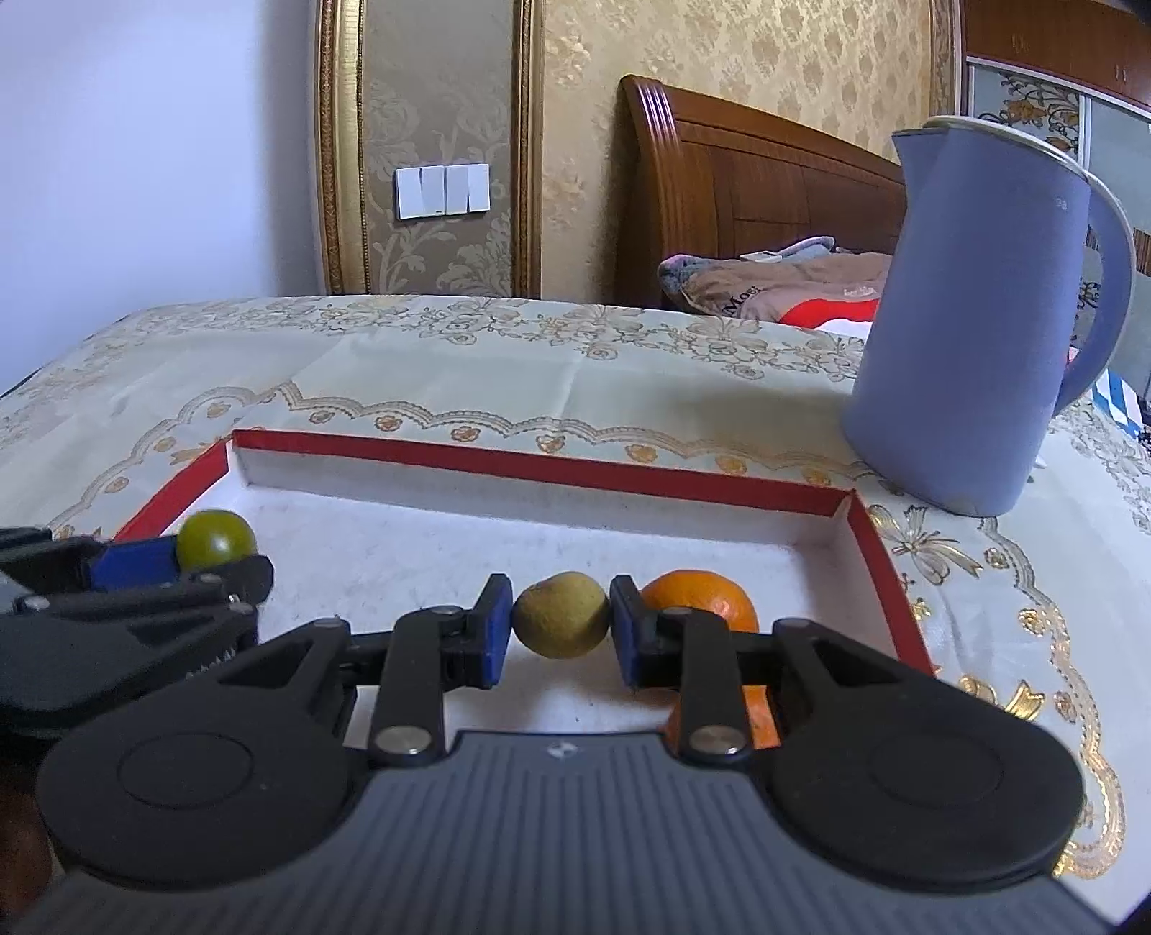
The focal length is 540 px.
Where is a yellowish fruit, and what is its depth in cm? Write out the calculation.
Position in the image: (561, 615)
Endpoints: (545, 580), (578, 655)
Span in pixels = √((578 - 545)² + (655 - 580)²) = 82 px
Physical span ≈ 2.1 cm
Distance = focal length · physical span / span in pixels = 540 · 2.1 / 82 = 13.8 cm
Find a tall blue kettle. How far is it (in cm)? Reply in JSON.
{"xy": [965, 377], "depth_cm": 24.3}
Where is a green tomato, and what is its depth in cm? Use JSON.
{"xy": [214, 537], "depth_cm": 16.9}
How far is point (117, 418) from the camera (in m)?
0.334
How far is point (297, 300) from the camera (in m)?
0.580
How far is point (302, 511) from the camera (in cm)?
25.0
